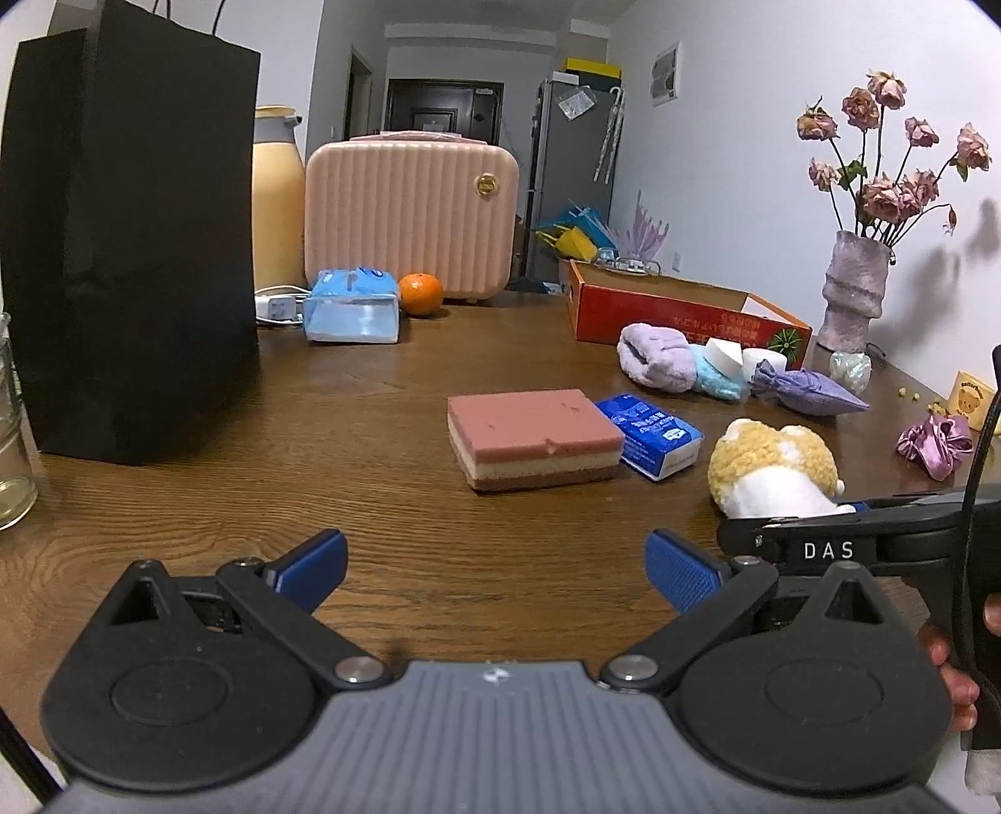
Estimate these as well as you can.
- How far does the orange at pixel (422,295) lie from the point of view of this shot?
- around 22.7 inches
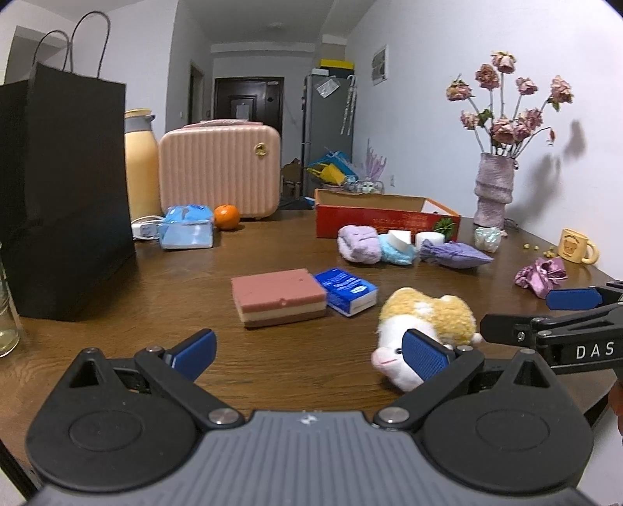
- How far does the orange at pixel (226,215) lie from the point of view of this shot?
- around 24.4 inches
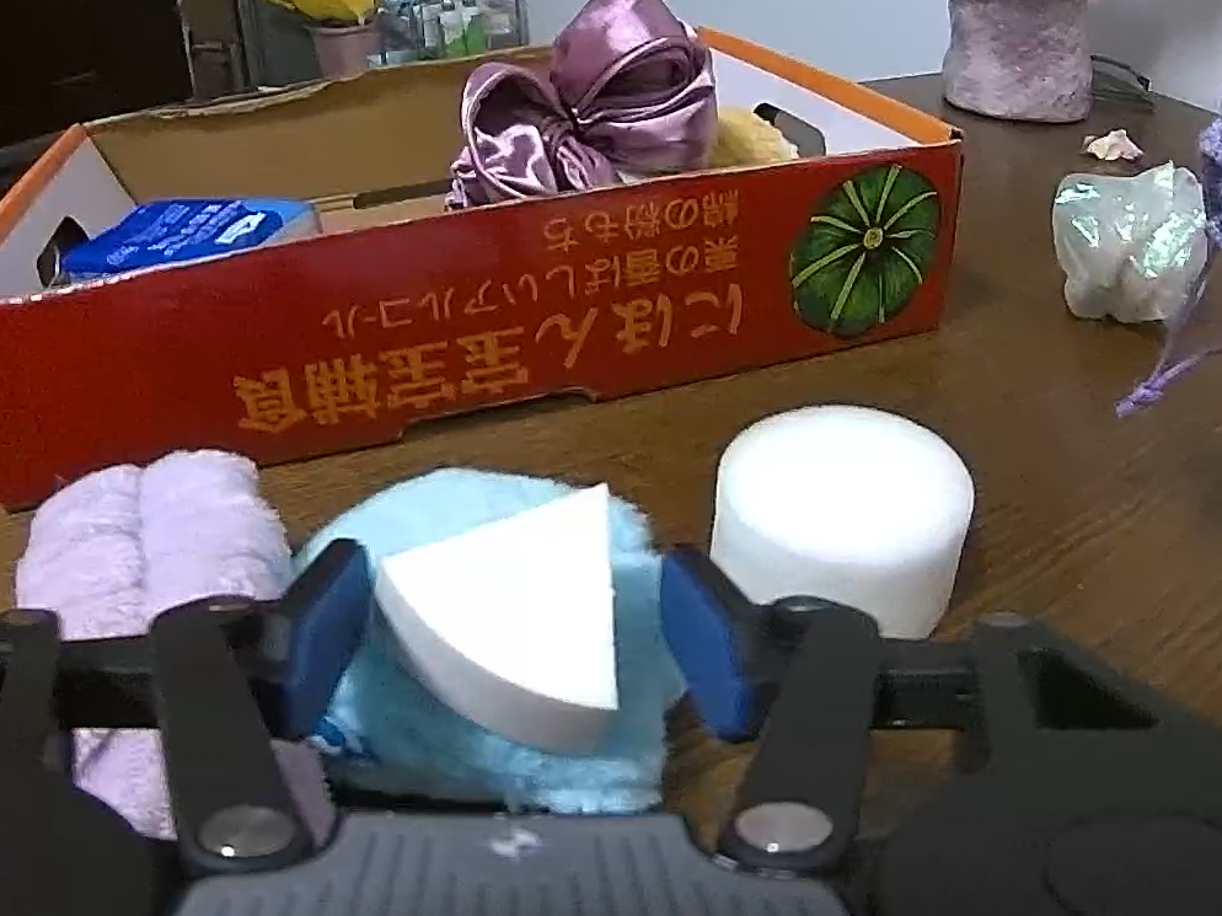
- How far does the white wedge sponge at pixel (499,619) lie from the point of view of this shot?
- around 5.3 inches
